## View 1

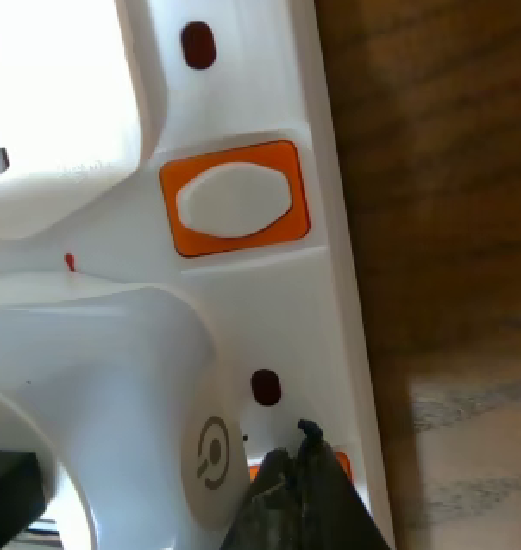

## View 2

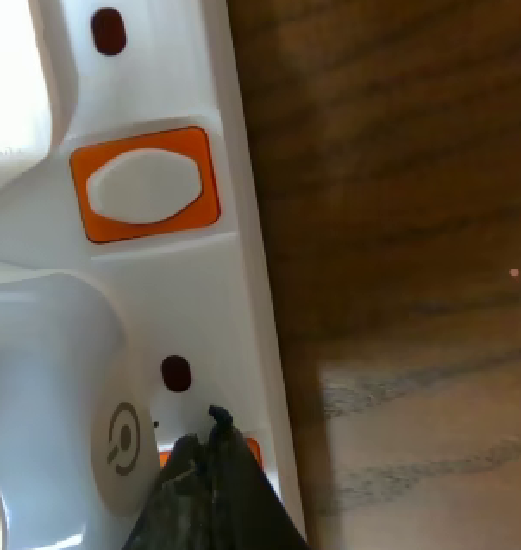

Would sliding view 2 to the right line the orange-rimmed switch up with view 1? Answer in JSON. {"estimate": "yes"}
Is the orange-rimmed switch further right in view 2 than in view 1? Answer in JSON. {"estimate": "no"}
